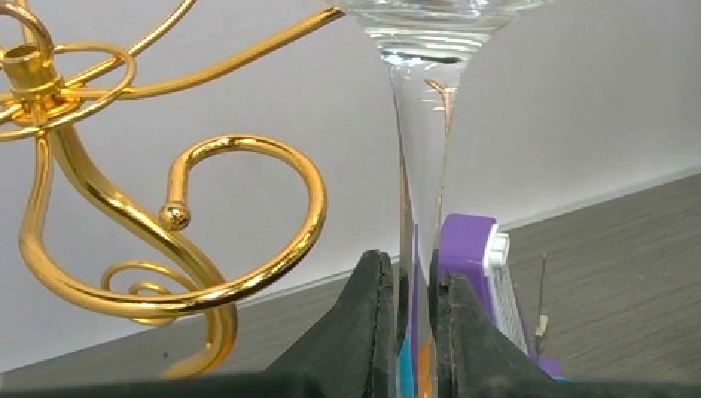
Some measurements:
distance camera the spot at (569, 312)
No need to be exact.
20 inches
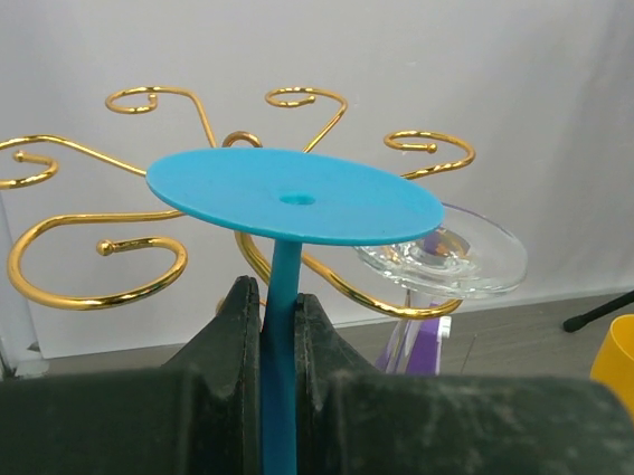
distance camera the spot at (549, 198)
No need to be exact.
27 inches
